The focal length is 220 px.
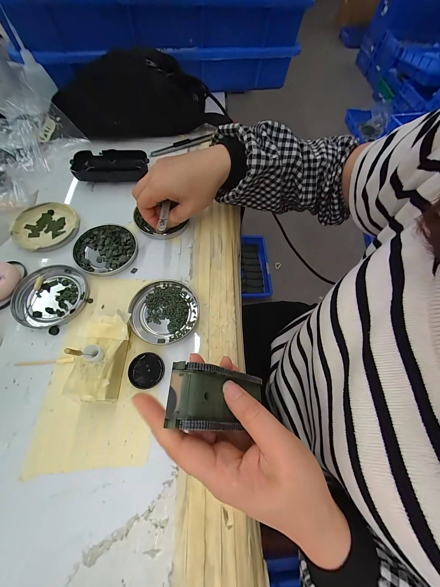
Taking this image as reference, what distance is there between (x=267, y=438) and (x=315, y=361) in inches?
3.88

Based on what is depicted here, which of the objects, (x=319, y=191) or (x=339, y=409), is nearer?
(x=339, y=409)

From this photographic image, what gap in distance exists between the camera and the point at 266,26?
0.421 m

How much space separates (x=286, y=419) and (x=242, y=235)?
1079mm

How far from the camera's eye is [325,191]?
0.320 m

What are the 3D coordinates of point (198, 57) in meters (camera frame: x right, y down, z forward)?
(-0.042, -0.471, 0.447)

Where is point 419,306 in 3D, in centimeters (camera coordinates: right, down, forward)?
(13.8, 0.9, 15.5)

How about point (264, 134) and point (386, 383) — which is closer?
point (386, 383)

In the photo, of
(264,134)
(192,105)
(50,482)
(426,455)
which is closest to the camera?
(426,455)

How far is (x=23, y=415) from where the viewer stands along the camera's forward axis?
0.215m

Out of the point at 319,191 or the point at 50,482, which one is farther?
the point at 319,191

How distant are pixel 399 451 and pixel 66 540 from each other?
0.851 ft

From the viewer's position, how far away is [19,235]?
0.300m

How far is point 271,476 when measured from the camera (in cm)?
14.5

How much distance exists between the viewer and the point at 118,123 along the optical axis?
37.7 centimetres

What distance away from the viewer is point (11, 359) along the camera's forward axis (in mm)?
236

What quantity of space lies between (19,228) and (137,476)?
33.8cm

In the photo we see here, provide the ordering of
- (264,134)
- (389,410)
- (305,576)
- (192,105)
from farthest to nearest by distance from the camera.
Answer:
(192,105), (264,134), (305,576), (389,410)

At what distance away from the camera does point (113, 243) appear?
30.1cm

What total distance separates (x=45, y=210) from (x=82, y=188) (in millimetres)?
65

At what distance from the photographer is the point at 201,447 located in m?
0.151

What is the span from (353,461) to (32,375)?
297 millimetres

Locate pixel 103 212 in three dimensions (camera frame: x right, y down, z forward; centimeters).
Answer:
(-18.3, -12.8, 35.3)
